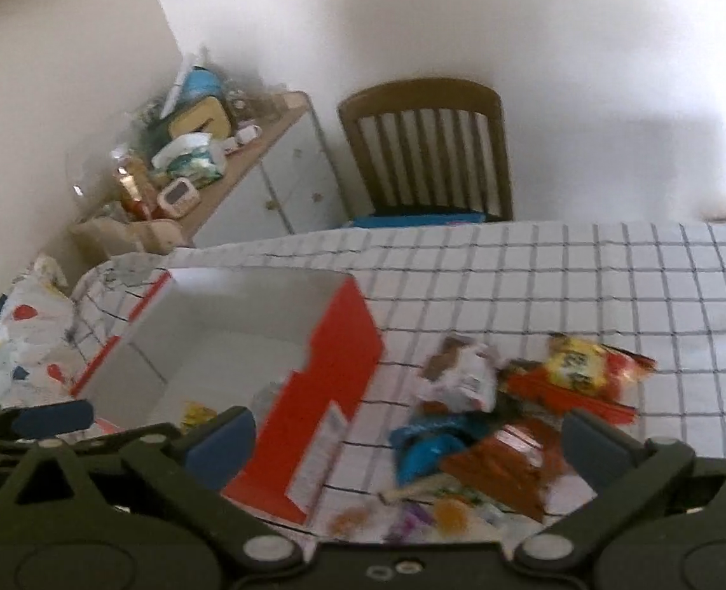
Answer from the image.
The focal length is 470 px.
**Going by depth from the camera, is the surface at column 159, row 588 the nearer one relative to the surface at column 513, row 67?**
Yes

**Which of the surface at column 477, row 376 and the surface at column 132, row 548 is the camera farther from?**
surface at column 477, row 376

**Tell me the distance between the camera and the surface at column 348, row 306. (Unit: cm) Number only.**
41.9

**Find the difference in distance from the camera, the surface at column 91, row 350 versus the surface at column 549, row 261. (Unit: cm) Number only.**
16.3

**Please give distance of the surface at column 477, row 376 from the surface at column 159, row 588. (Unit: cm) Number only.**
34.3

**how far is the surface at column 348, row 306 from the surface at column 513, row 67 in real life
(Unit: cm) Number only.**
85.4

